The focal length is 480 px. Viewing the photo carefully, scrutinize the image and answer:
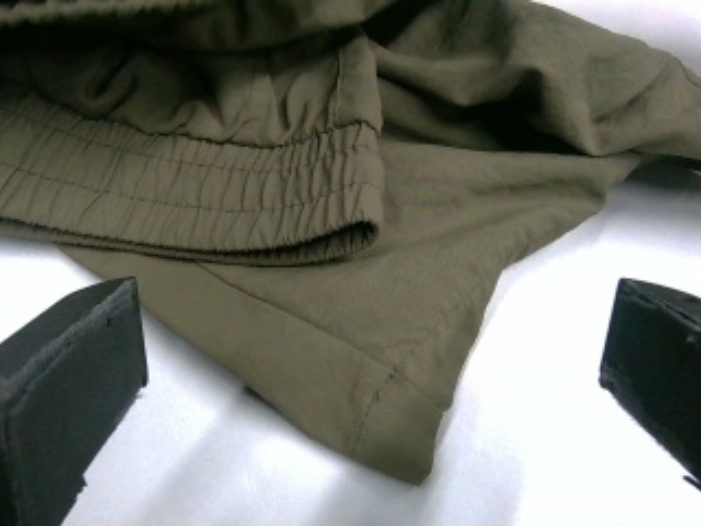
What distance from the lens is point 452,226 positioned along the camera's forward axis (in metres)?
0.19

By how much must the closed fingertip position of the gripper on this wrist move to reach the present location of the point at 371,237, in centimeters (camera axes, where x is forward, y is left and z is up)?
(5.1, -0.2, 1.6)

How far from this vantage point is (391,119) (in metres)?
0.23

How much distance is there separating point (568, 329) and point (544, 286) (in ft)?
0.06

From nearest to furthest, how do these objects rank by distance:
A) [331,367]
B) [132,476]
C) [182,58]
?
[132,476] → [331,367] → [182,58]

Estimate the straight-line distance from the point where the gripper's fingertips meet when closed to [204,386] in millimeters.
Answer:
54

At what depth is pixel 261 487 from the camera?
0.384 ft

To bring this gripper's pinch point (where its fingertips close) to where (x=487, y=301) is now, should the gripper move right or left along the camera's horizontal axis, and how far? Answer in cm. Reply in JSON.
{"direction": "right", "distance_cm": 4.2}

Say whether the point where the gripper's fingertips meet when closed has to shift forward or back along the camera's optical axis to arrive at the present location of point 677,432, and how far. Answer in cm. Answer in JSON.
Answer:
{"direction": "back", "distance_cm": 4.7}

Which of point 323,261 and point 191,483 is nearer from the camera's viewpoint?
point 191,483

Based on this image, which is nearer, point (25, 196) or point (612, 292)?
point (25, 196)

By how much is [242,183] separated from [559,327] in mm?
125

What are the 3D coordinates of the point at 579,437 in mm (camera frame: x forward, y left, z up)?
(145, -69, -52)

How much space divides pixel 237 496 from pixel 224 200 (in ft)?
0.32

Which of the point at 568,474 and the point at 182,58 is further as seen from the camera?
the point at 182,58

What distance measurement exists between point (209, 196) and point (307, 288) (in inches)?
2.00

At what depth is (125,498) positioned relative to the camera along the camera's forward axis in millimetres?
109

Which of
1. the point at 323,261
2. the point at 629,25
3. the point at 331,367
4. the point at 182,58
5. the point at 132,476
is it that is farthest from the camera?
the point at 629,25

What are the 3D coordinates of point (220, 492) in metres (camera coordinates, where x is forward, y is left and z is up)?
(0.115, 0.032, -0.056)

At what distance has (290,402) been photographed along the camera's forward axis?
0.434ft

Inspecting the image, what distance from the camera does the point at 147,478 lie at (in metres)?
0.11

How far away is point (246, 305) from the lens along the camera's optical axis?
146 millimetres

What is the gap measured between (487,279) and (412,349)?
44mm

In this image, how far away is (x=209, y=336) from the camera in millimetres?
135

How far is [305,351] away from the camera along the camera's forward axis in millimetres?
137

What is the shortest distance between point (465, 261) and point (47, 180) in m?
0.15

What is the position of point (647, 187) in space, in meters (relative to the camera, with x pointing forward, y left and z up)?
(0.227, -0.138, 0.035)
